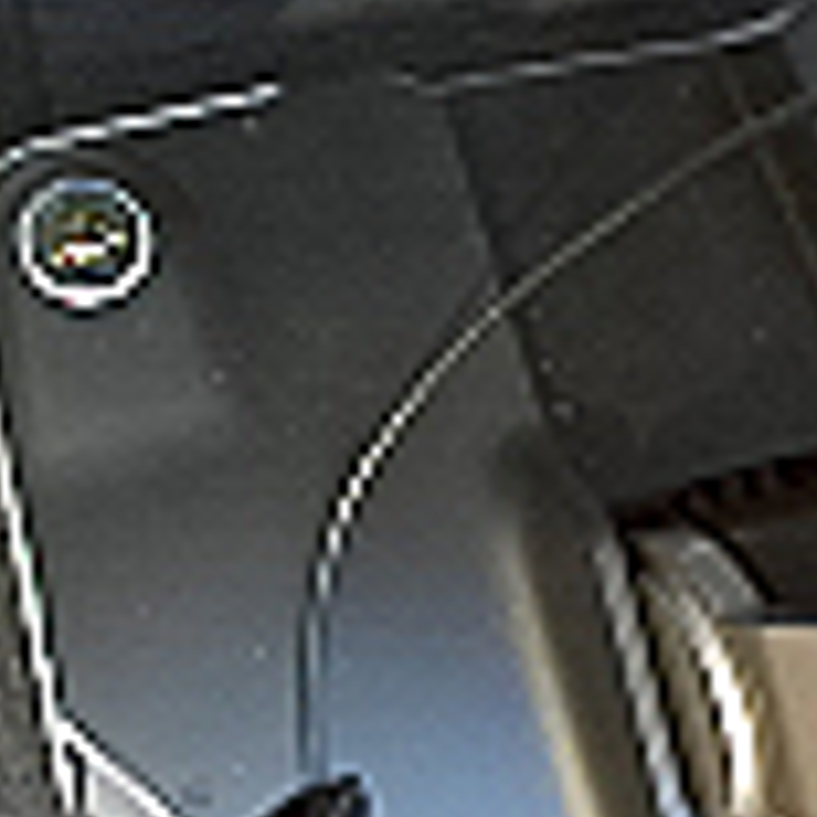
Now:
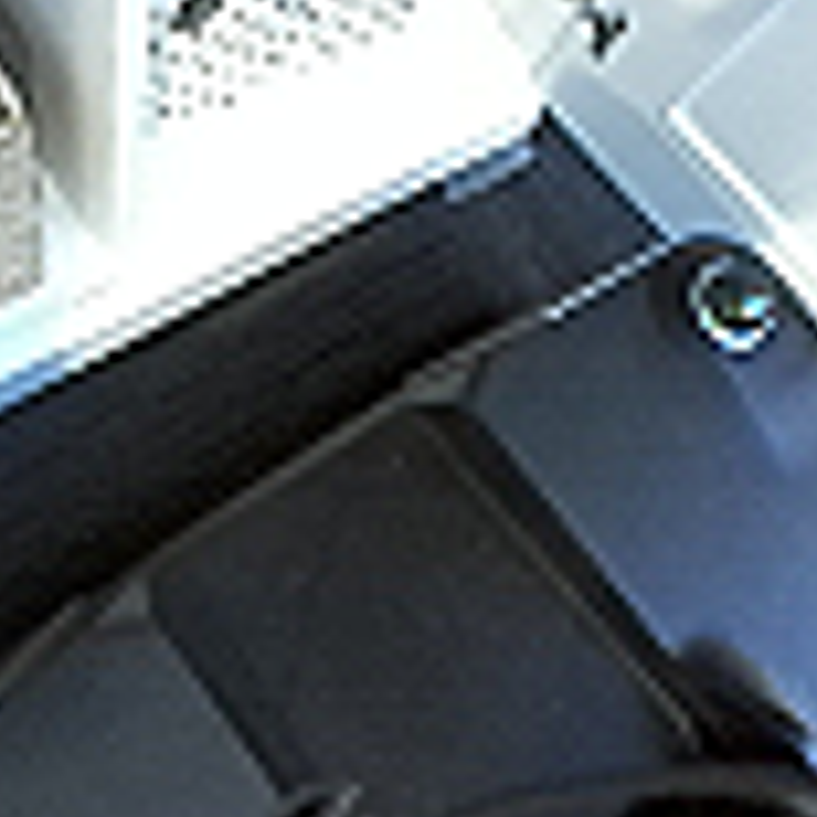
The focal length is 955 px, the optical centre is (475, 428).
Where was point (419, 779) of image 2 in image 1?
[613, 346]
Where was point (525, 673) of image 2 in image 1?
[742, 305]
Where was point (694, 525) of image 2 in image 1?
out of view
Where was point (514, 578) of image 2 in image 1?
[761, 224]
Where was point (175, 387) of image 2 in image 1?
[474, 36]
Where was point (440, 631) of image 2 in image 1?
[675, 238]
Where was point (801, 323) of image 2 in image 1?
out of view
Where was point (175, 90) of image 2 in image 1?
out of view
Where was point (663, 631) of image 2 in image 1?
out of view
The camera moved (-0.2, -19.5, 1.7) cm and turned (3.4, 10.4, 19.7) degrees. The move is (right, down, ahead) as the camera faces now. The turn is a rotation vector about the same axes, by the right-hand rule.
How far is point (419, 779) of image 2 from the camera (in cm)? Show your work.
Match in image 1: (613, 346)
Lens distortion: small
Without the rotation = (613, 346) rotated by (-3.4, -10.4, -19.7) degrees = (416, 390)
Disparity in y = 390 - 779 = -389 px
Pixels from centre = 390 - 428 = -38 px
Depth = (focal length × move down - pixels from centre × move ahead) / disparity = (955 × (-19.5) - (-38) × 1.7) / (-389) = (-18622.5 - (-64.6)) / (-389) = -18557.9 / (-389) = 47.7 cm
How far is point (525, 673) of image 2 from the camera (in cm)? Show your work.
Match in image 1: (742, 305)
Lens distortion: small
Without the rotation = (742, 305) rotated by (-3.4, -10.4, -19.7) degrees = (519, 313)
Disparity in y = 313 - 673 = -360 px
Pixels from centre = 313 - 428 = -115 px
Depth = (focal length × move down - pixels from centre × move ahead) / disparity = (955 × (-19.5) - (-115) × 1.7) / (-360) = (-18622.5 - (-195.5)) / (-360) = -18427 / (-360) = 51.2 cm
